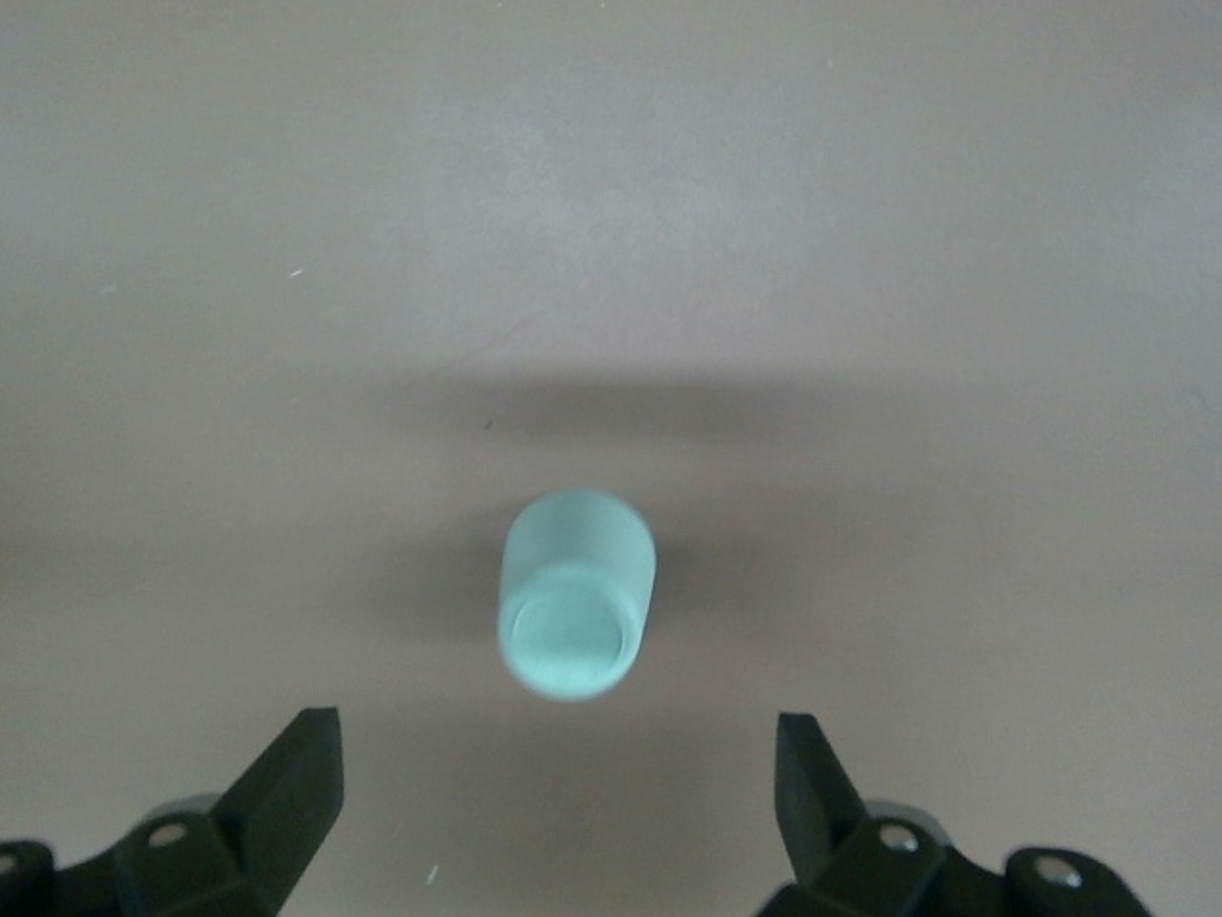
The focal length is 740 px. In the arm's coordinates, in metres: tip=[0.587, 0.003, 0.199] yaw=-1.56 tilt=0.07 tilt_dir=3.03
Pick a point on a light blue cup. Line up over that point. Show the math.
Light blue cup: pixel (579, 564)
Where the gripper would land: (590, 531)
Gap right in the image ≈ -0.003 m
Gap up in the image ≈ -0.006 m
Image right, in the arm's axes = (cos(yaw), sin(yaw)) = (cos(-1.56), sin(-1.56)) = (0.011, -1.000)
Image up, in the arm's axes = (-sin(yaw), cos(yaw)) = (1.000, 0.011)
Move = gap right × image right + gap up × image up = -0.003 × (0.011, -1.000) + (-0.006) × (1.000, 0.011) = (-0.006, 0.003) m
Target = tip + move = (0.587, 0.003) + (-0.006, 0.003) = (0.581, 0.006) m
Distance to move = √((-0.006)² + 0.003²) = 0.007 m
Lined up already (within 0.02 m)? 0.007 < 0.02, so yes
